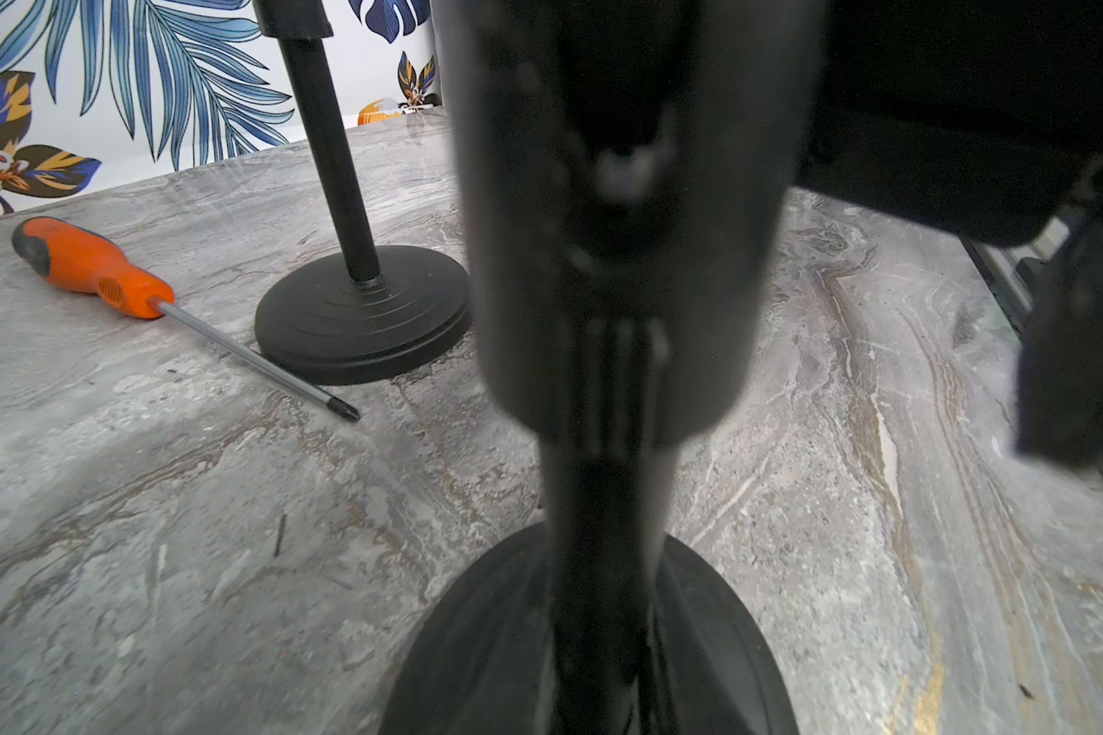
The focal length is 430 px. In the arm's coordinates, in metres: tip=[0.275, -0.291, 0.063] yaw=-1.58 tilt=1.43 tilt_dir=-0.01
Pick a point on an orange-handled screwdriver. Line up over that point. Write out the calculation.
Orange-handled screwdriver: pixel (129, 292)
Going straight down, the gripper lands at: (594, 677)
Gap right in the picture ≈ -0.245 m
Gap up in the picture ≈ 0.143 m
Picture right, in the arm's axes = (cos(yaw), sin(yaw)) = (cos(-1.58), sin(-1.58)) = (-0.009, -1.000)
Picture up, in the arm's axes = (-sin(yaw), cos(yaw)) = (1.000, -0.009)
Move = gap right * picture right + gap up * picture up = -0.245 * (-0.009, -1.000) + 0.143 * (1.000, -0.009) = (0.145, 0.244) m
New position = tip + move = (0.275, -0.291) + (0.145, 0.244) = (0.420, -0.047) m
Distance to move = sqrt(0.145^2 + 0.244^2) = 0.284 m
Lined up before the move (within 0.02 m)? 0.284 >= 0.02, so no
